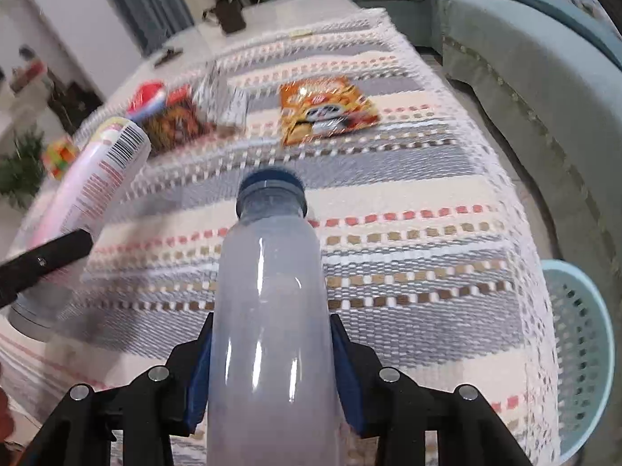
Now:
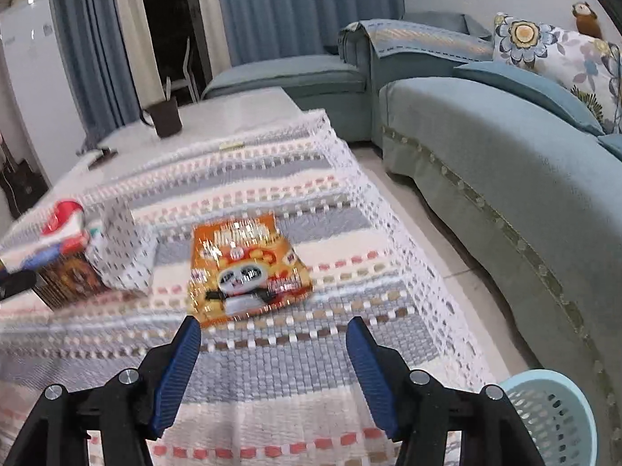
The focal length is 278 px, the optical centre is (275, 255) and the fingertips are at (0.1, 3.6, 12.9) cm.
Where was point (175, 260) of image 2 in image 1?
[264, 108]
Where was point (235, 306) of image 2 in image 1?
[320, 127]
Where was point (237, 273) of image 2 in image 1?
[320, 109]
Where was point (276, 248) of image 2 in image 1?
[350, 94]
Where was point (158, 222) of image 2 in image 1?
[244, 86]
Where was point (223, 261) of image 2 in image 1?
[308, 103]
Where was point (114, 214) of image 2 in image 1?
[214, 70]
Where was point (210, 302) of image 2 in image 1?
[300, 125]
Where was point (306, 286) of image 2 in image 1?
[375, 116]
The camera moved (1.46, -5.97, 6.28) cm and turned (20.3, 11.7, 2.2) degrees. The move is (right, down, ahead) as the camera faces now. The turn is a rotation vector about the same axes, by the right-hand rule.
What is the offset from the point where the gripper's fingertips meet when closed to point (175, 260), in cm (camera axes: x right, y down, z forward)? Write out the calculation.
Match in image 1: (264, 108)
Lens distortion: too large to triangulate
Depth by eye: about 23.4 cm
Right of the camera: about -8.9 cm
Down from the camera: about 0.4 cm
From the fingertips = (right, down, depth) - fingertips = (-8.9, 0.4, 23.4) - (0.1, 3.6, 12.9) = (-9.0, -3.2, 10.5) cm
Between the fingers? no
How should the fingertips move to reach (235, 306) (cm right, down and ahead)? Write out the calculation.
Match in image 1: (320, 127)
Lens distortion: too large to triangulate
Depth by eye: about 17.7 cm
Right of the camera = (x - centre x) * depth / focal length = (235 - 275) * 17.7 / 278 = -2.5 cm
Down from the camera = (y - centre y) * depth / focal length = (306 - 255) * 17.7 / 278 = 3.2 cm
From the fingertips = (right, down, depth) - fingertips = (-2.5, 3.2, 17.7) - (0.1, 3.6, 12.9) = (-2.6, -0.4, 4.8) cm
Between the fingers? no
